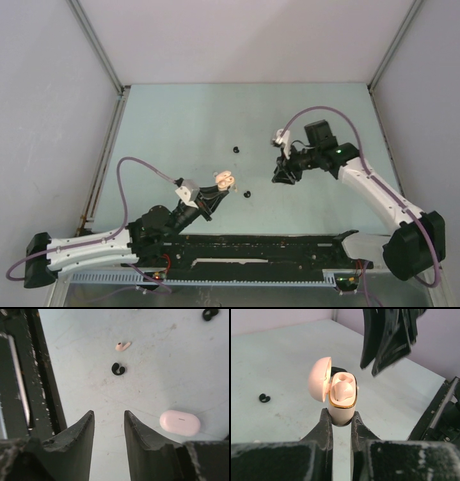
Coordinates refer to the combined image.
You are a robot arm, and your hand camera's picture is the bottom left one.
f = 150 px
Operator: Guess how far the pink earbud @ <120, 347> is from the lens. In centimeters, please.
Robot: Roughly 30.4 cm.
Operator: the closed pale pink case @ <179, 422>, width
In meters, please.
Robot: That'd be about 0.039 m.
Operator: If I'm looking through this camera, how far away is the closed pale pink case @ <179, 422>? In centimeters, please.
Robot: 26.0 cm from the camera.
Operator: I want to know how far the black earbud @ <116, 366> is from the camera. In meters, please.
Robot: That's 0.306 m.
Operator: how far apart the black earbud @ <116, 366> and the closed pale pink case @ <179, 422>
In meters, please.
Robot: roughly 0.153 m
